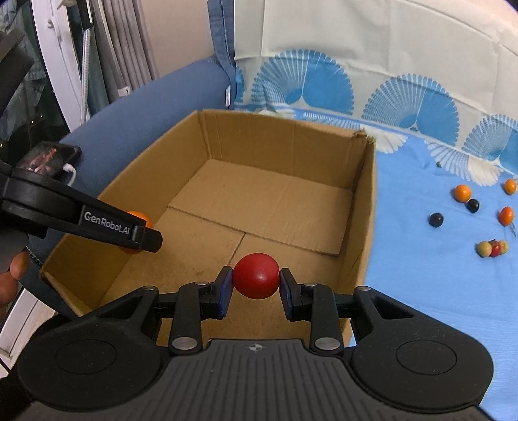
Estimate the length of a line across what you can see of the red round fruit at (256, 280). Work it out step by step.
Physical size: about 2.7 cm
Edge pixels: (256, 253), (256, 299)
Size in pixels = 299 - 253 = 46 px
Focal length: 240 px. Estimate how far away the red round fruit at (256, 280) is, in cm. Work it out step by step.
Distance = focal length * physical size / size in pixels = 240 * 2.7 / 46 = 14.1 cm
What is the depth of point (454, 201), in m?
0.350
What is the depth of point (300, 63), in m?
0.494
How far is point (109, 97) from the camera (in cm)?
66.5
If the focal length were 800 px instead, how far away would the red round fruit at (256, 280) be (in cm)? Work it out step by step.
Distance = focal length * physical size / size in pixels = 800 * 2.7 / 46 = 47.0 cm
